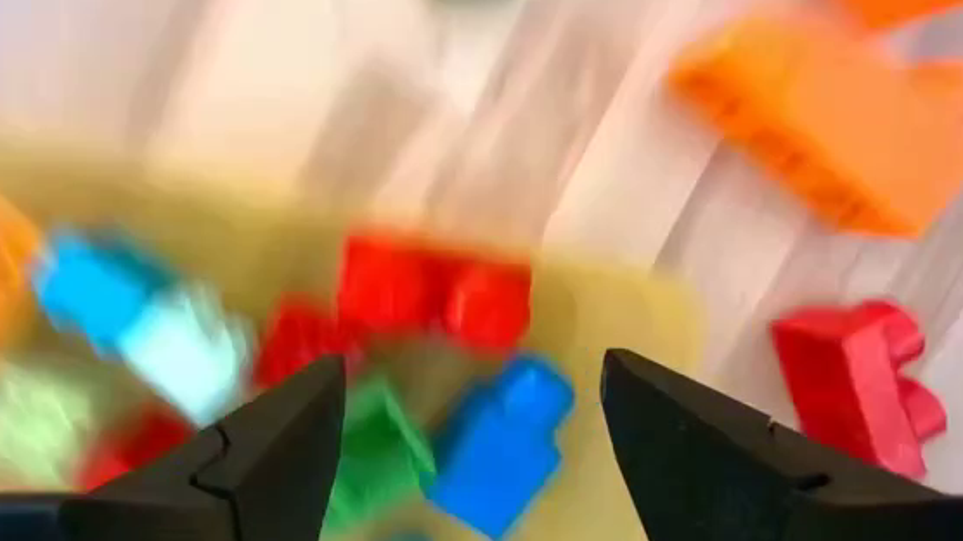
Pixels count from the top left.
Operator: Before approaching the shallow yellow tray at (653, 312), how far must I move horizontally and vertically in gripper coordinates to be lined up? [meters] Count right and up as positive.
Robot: (0.077, -0.031)
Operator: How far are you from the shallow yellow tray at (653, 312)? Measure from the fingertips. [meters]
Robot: 0.130
